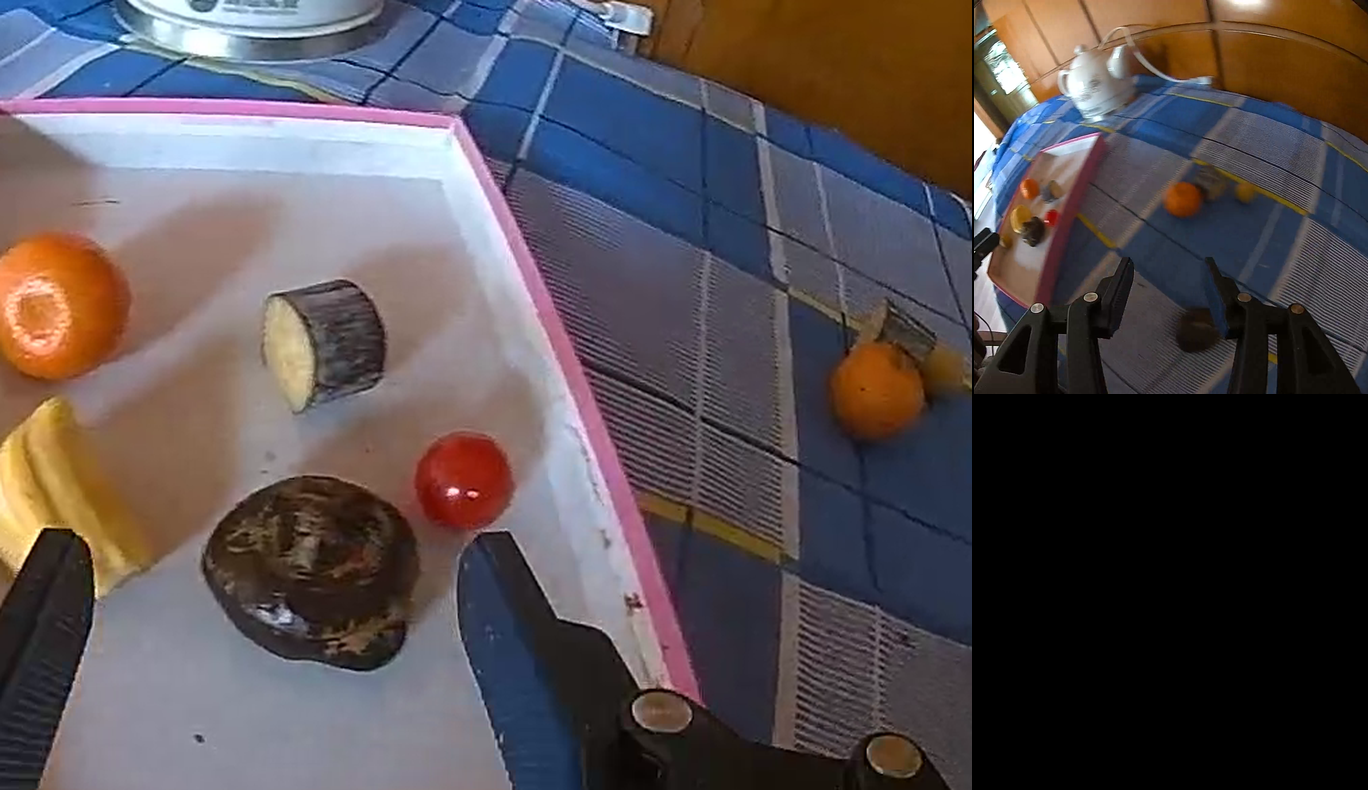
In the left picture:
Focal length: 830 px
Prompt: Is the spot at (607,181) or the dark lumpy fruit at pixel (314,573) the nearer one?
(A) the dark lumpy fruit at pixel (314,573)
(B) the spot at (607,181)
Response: (A) the dark lumpy fruit at pixel (314,573)

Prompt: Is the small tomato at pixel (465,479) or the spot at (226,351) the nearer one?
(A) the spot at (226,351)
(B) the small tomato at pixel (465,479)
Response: (B) the small tomato at pixel (465,479)

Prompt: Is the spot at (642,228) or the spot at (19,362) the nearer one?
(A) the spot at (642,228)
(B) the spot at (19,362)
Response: (B) the spot at (19,362)

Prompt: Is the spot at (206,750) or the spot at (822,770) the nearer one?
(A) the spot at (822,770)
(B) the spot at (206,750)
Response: (A) the spot at (822,770)

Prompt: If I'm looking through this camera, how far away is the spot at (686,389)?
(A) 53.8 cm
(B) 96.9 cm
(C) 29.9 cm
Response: (C) 29.9 cm

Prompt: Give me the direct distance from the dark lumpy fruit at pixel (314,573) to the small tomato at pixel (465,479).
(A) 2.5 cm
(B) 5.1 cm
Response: (B) 5.1 cm

